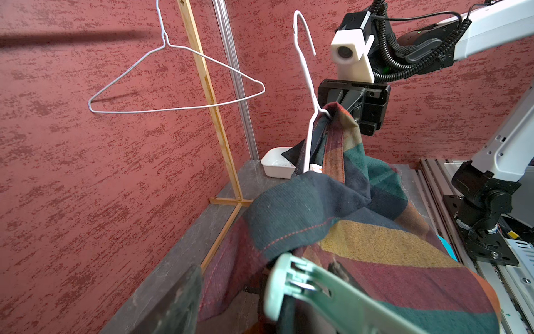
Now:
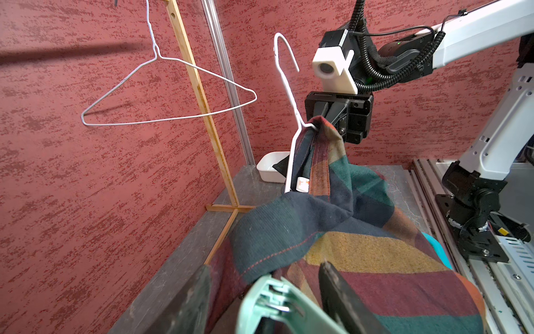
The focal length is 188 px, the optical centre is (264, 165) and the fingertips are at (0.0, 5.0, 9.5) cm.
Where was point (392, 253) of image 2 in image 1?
[406, 246]
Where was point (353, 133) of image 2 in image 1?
[366, 124]
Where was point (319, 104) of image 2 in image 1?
[333, 91]
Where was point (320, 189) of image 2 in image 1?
[334, 176]
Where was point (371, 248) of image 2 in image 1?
[385, 240]
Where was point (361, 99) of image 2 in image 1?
[378, 88]
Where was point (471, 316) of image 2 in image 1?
[486, 314]
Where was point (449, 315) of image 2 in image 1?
[463, 311]
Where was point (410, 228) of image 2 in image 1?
[422, 224]
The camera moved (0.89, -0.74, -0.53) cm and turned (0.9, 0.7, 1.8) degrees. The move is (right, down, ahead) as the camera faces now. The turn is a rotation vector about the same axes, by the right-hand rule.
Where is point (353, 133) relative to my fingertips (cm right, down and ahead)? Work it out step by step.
In image 1: (366, 124)
Lens distortion: small
Corrected for the turn = (366, 124) rotated by (-0.9, -0.7, -1.8) degrees = (361, 124)
Shift in y = 124 - 133 = -9 px, too small to triangulate
Depth by eye: about 29.5 cm
Right of the camera: about 13.9 cm
Down from the camera: about -4.7 cm
From the fingertips = (right, down, depth) - fingertips = (13.9, -4.7, 29.5) - (0.0, 5.0, 9.5) = (13.9, -9.7, 20.0) cm
Between the fingers? no
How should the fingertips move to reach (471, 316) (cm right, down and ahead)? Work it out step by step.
In image 1: (486, 314)
Lens distortion: small
Corrected for the turn = (486, 314) rotated by (-0.9, -0.7, -1.8) degrees = (488, 310)
Shift in x = 488 - 471 = 17 px
Pixels from centre = 488 - 264 = 224 px
Depth = (focal length * move right - pixels from centre * move ahead) / shift = (188 * 0.89 - 224 * (-0.53)) / 17 = (167.32 - (-118.72)) / 17 = 286.04 / 17 = 16.8 cm
Right of the camera: about 18.6 cm
Down from the camera: about 12.7 cm
From the fingertips = (right, down, depth) - fingertips = (18.6, 12.7, 16.8) - (0.0, 5.0, 9.5) = (18.6, 7.7, 7.3) cm
Between the fingers? no
